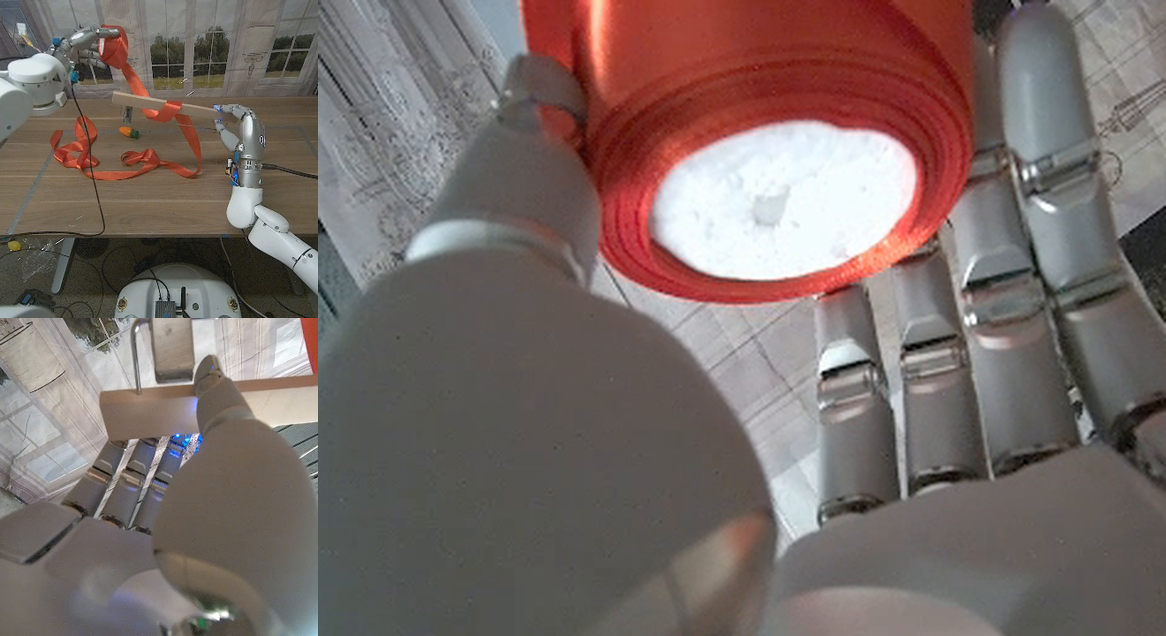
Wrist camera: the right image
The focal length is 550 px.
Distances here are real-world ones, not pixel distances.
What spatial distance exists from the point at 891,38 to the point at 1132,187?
1.562 ft

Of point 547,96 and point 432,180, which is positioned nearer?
point 547,96

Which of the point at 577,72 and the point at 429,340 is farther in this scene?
the point at 577,72

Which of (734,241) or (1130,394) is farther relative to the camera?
(734,241)

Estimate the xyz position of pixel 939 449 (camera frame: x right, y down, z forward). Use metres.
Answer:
(0.042, 0.026, 0.110)

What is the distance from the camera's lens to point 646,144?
0.092m

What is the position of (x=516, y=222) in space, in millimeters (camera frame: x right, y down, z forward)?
(-29, -11, 77)

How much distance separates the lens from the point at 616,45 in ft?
0.301

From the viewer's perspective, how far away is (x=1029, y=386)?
0.315 feet

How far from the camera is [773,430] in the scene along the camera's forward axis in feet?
1.657

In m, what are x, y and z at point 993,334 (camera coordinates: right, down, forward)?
(0.050, 0.003, 0.103)

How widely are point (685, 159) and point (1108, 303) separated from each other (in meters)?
0.077

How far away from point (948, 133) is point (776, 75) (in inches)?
1.31

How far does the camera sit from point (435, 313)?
5.9 cm

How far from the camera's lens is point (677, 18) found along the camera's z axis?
8.7cm

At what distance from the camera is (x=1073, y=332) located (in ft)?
0.305

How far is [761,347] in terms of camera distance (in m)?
0.508

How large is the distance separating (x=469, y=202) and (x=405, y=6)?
2.136 feet

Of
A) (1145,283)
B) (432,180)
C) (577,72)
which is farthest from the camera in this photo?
(432,180)

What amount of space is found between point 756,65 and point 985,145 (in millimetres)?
56

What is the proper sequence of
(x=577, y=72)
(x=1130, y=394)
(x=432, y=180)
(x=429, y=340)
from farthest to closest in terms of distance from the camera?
(x=432, y=180) → (x=577, y=72) → (x=1130, y=394) → (x=429, y=340)

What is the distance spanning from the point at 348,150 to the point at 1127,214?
739 millimetres

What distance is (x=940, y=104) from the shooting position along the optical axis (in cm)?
9.0
